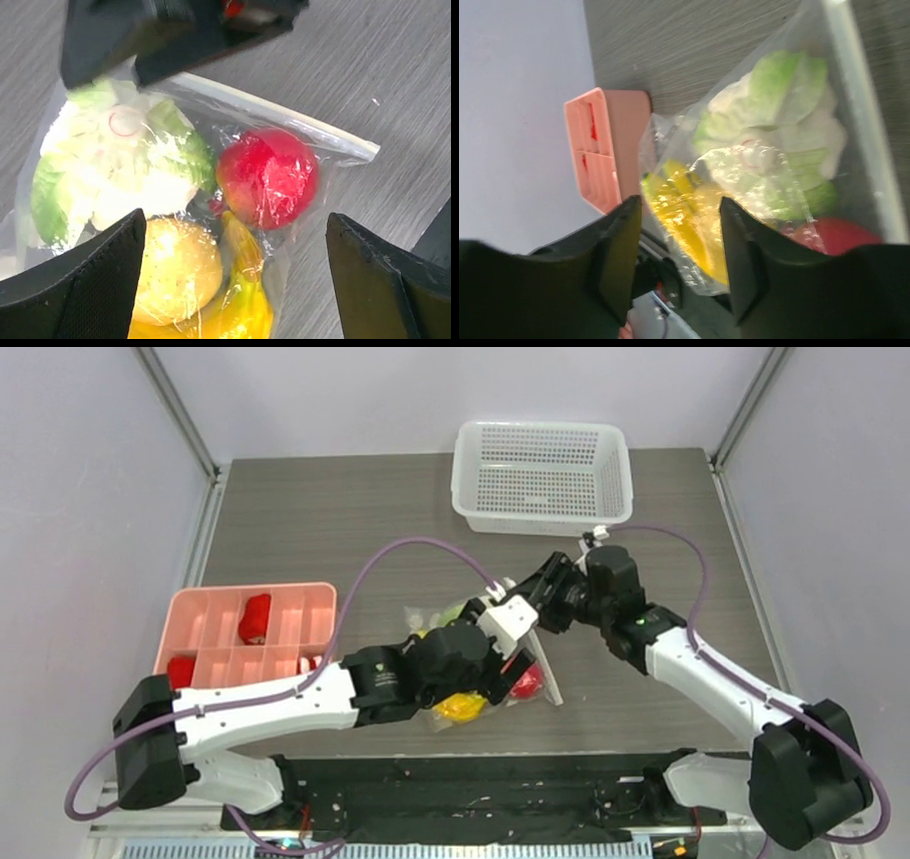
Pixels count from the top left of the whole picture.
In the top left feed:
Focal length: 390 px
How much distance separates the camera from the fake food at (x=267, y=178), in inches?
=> 10.2
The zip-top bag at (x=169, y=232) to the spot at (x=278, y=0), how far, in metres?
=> 0.155
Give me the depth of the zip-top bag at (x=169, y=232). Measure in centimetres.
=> 25.0
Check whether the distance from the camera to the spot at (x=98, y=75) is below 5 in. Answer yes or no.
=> no
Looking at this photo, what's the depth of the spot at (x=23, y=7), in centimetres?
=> 39.9
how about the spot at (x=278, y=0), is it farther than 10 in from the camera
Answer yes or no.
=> no
